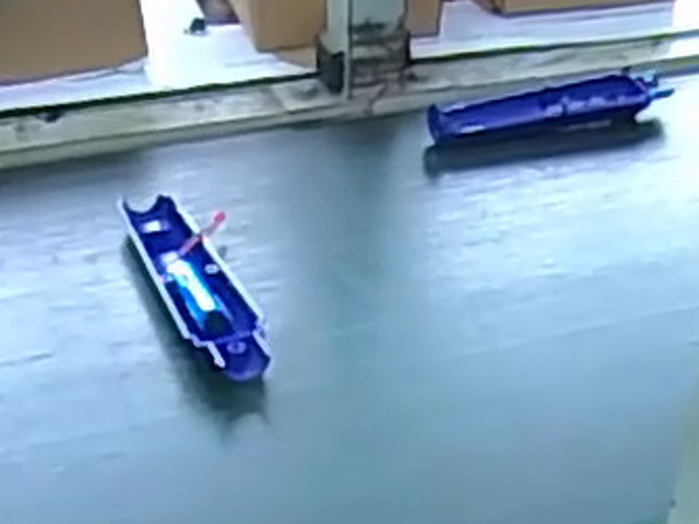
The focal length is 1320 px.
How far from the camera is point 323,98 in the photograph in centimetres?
89.0

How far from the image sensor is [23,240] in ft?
2.439

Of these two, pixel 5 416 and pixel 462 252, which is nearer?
pixel 5 416

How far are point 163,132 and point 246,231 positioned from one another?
129mm

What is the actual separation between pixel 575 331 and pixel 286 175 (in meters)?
0.225

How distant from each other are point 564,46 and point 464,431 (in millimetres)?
430

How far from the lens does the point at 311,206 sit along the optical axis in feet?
2.620

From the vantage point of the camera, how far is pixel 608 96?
897 mm

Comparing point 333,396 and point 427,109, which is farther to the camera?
point 427,109

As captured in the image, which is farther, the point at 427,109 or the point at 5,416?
the point at 427,109

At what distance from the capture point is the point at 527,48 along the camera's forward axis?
0.971 m

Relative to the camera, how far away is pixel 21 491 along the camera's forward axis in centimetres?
58.0

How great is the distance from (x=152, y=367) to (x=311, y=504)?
0.111 meters

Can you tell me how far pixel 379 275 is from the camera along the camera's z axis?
2.455ft

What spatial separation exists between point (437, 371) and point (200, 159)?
0.244m

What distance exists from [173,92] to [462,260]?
253 mm

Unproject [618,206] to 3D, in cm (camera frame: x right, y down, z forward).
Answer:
(16.6, -3.4, 80.4)

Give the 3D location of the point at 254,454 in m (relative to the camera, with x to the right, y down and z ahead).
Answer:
(-0.045, 0.091, 0.625)

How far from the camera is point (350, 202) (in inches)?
31.59

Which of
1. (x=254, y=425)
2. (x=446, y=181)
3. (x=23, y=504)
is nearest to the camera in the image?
(x=23, y=504)

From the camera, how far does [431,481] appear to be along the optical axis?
24.13 inches

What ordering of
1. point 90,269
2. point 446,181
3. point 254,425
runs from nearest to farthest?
point 254,425, point 90,269, point 446,181

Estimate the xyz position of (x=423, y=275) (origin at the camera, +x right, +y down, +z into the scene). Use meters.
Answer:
(0.042, 0.008, 0.750)
